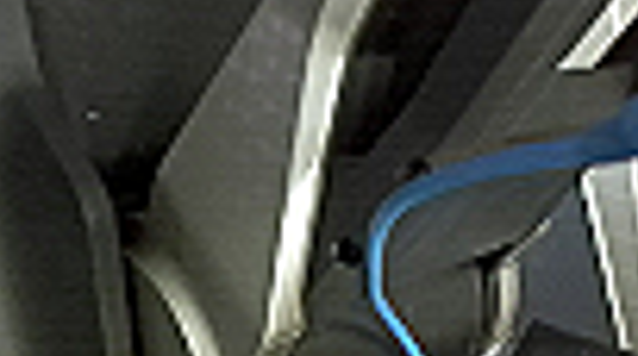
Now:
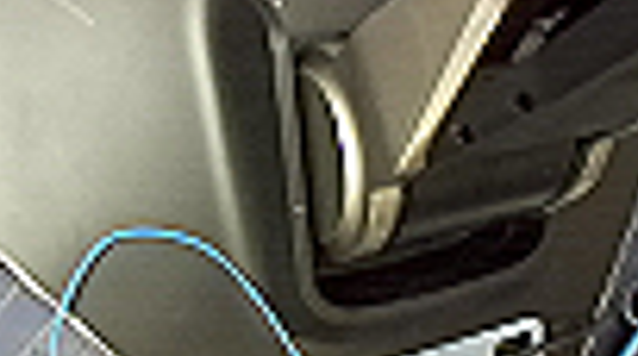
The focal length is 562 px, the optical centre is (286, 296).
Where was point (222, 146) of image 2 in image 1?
[7, 351]
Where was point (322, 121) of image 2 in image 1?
[170, 349]
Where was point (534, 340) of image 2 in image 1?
out of view
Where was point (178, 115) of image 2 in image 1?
out of view
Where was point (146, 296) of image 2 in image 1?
out of view
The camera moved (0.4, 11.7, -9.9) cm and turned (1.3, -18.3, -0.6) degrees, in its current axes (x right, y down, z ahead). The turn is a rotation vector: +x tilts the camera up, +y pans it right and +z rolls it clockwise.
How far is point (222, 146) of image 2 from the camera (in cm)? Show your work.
Match in image 1: (7, 351)
Lens distortion: small
Corrected for the turn = (7, 351) rotated by (-1.3, 18.3, 0.6) degrees = (205, 356)
Parallax in y = 356 − 146 = 210 px
Pixels from centre = 356 − 296 = 60 px
Depth = (focal length × move down − pixels from centre × move ahead) / parallax = (562 × 11.7 − 60 × (-9.9)) / 210 = (6575.4 − (-594)) / 210 = 7169.4 / 210 = 34.1 cm
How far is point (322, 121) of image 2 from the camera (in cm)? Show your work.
Match in image 1: (170, 349)
Lens distortion: small
Corrected for the turn = (170, 349) rotated by (-1.3, 18.3, 0.6) degrees = (351, 361)
Parallax in y = 361 − 121 = 240 px
Pixels from centre = 361 − 296 = 65 px
Depth = (focal length × move down − pixels from centre × move ahead) / parallax = (562 × 11.7 − 65 × (-9.9)) / 240 = (6575.4 − (-643.5)) / 240 = 7218.9 / 240 = 30.1 cm
